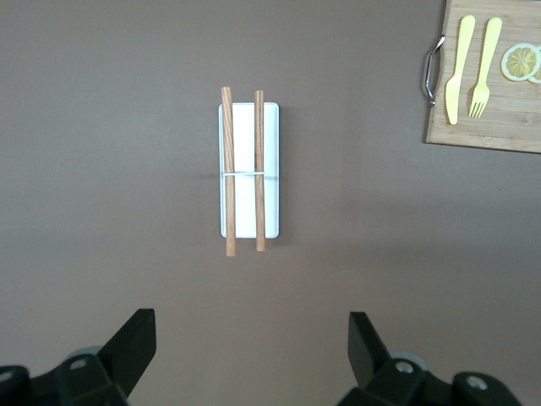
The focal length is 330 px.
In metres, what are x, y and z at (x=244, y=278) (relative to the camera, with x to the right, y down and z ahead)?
(-0.054, 0.136, 0.620)

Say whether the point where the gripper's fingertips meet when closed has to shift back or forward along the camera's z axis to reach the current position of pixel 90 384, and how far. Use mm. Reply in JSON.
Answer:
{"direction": "back", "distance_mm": 65}

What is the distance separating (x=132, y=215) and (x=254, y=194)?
24.5 cm

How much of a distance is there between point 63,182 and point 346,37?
575mm

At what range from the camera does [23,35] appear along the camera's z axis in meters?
0.58

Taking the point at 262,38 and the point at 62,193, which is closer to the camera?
the point at 262,38

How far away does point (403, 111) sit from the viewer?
57.1 cm

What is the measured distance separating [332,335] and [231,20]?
0.60 meters

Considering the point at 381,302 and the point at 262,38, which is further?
the point at 381,302

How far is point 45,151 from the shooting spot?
60.4 cm

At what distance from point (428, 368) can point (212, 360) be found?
0.42 m

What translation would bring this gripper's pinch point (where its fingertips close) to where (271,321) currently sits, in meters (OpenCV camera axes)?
(0.008, 0.159, 0.464)

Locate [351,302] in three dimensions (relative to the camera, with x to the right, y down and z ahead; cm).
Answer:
(14.7, 18.0, 61.7)

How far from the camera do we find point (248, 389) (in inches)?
25.46

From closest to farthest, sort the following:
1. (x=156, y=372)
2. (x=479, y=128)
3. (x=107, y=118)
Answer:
1. (x=479, y=128)
2. (x=107, y=118)
3. (x=156, y=372)

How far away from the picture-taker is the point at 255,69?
57.2cm

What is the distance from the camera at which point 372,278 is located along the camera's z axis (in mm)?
610

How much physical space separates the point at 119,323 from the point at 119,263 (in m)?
0.12

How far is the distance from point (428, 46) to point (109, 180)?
24.25 inches

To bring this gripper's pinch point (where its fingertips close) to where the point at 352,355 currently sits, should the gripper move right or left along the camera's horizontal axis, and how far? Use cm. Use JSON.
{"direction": "right", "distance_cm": 4.5}

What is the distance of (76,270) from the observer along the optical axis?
2.066 feet

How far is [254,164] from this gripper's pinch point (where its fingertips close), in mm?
350

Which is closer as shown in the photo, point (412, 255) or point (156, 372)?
point (412, 255)

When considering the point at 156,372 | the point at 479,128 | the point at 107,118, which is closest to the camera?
the point at 479,128

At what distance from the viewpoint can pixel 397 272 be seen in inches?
23.87

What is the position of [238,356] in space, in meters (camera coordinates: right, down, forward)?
(-0.067, 0.293, 0.639)

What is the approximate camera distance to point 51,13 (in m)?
0.57
